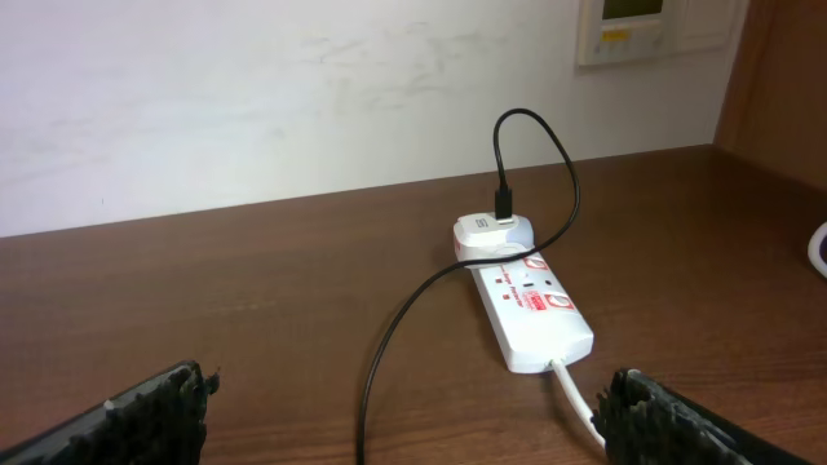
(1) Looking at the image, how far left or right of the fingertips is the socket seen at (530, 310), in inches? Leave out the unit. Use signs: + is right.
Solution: 3.7
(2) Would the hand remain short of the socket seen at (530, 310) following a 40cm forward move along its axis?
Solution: Nope.
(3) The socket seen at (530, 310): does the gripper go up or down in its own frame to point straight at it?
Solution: down
